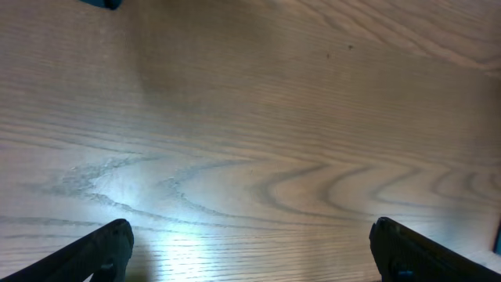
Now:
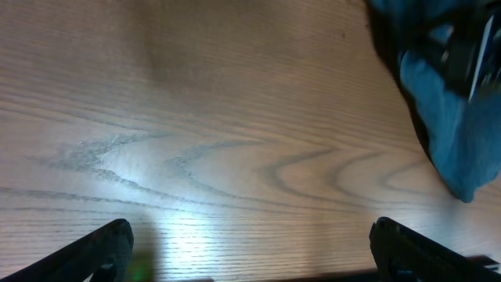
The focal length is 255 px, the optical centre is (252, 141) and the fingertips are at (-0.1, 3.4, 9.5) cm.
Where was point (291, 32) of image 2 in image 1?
[277, 55]
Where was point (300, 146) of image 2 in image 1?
[290, 163]
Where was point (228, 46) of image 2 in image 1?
[216, 70]
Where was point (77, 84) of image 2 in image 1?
[70, 111]
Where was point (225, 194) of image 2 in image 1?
[218, 214]
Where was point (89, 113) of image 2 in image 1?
[82, 139]
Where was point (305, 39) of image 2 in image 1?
[291, 61]
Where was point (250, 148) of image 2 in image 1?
[241, 167]
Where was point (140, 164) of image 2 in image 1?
[133, 186]
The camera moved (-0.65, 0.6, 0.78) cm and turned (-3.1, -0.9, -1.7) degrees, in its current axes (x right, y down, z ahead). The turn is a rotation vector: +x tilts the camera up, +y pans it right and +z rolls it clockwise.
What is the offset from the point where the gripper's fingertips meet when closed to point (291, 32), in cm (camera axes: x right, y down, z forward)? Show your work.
In image 1: (277, 55)
Lens distortion: small
With the camera's turn undone = (277, 55) rotated by (3.1, 0.9, 1.7) degrees = (284, 40)
Parallax in y = 40 - 32 = 8 px, too small to triangulate
Depth by eye ≈ 29.2 cm
Right of the camera = (x - centre x) × depth / focal length = (291 - 252) × 29.2 / 255 = 4.5 cm
Down from the camera = (y - centre y) × depth / focal length = (32 - 141) × 29.2 / 255 = -12.5 cm
From the fingertips = (right, down, depth) - fingertips = (4.5, -12.5, 29.2) - (-0.1, 3.4, 9.5) = (4.6, -15.9, 19.7) cm
Between the fingers? no
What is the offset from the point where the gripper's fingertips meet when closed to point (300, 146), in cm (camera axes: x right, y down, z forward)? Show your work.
In image 1: (290, 163)
Lens distortion: small
With the camera's turn undone = (290, 163) rotated by (3.1, 0.9, 1.7) degrees = (294, 150)
Parallax in x = 294 - 300 = -6 px, too small to triangulate
Depth by eye ≈ 32.9 cm
Right of the camera = (x - centre x) × depth / focal length = (300 - 252) × 32.9 / 255 = 6.2 cm
Down from the camera = (y - centre y) × depth / focal length = (146 - 141) × 32.9 / 255 = 0.6 cm
From the fingertips = (right, down, depth) - fingertips = (6.2, 0.6, 32.9) - (-0.1, 3.4, 9.5) = (6.3, -2.8, 23.4) cm
Between the fingers? no
